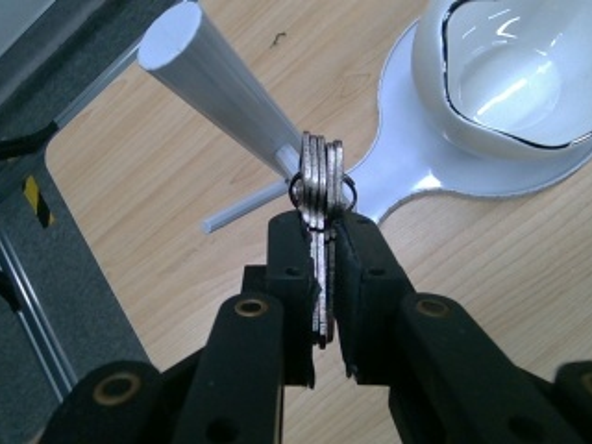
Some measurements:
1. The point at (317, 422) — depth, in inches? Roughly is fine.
The camera is 13 in from the point at (317, 422).
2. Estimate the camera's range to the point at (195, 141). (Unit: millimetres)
That's 387 mm.
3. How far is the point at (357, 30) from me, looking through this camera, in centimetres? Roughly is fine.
Around 36 cm.
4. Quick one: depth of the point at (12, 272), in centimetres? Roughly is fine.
I'd say 122 cm.
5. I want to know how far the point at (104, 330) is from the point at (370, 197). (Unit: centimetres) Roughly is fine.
I'd say 103 cm.
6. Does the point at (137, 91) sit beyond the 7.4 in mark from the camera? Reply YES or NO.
YES
